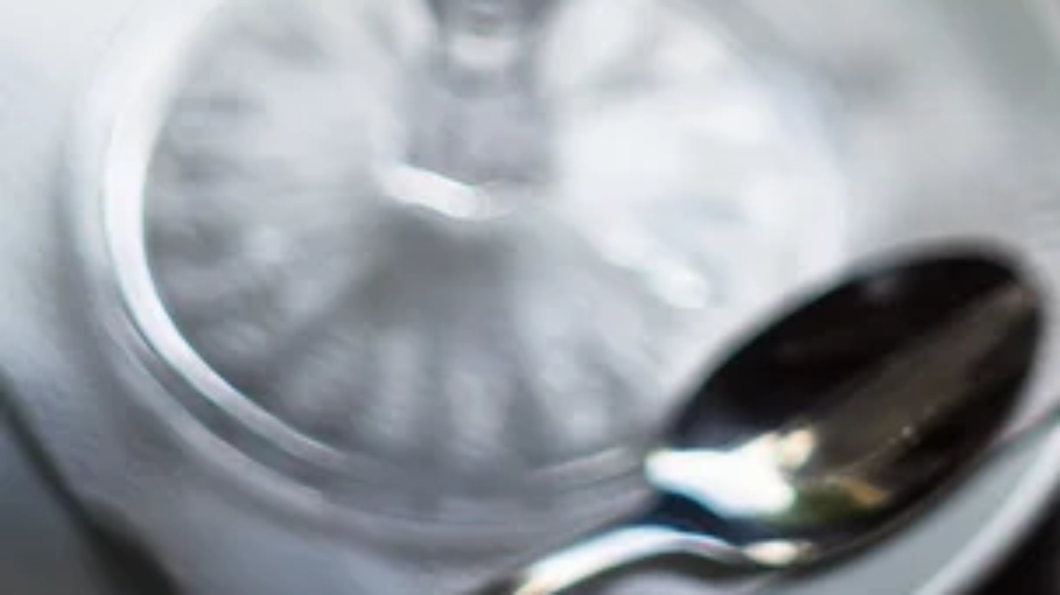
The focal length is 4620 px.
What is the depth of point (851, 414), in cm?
46.7
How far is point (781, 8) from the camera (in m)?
0.523
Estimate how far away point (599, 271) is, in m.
0.501
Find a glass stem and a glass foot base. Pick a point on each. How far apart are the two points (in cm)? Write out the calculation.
Glass stem: at (477, 78), depth: about 50.2 cm
Glass foot base: at (439, 267), depth: about 49.9 cm
Offset in the image plane: about 2.1 cm
Depth offset = 50.2 - 49.9 = 0.3 cm
Total distance = sqrt(offset in the image plane^2 + depth offset^2) = sqrt(2.1^2 + 0.3^2) = 2.1 cm
